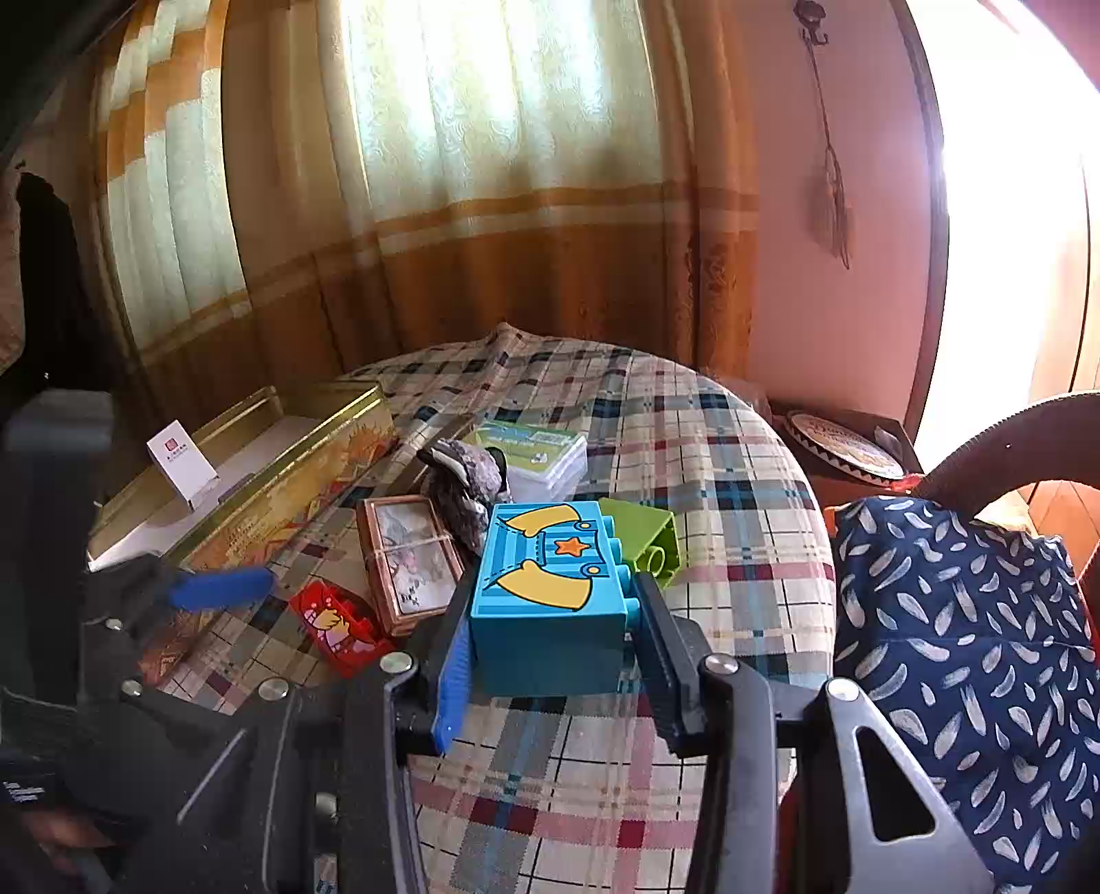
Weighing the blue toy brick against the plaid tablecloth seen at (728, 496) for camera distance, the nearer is the blue toy brick.
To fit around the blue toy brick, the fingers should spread 3.9cm.
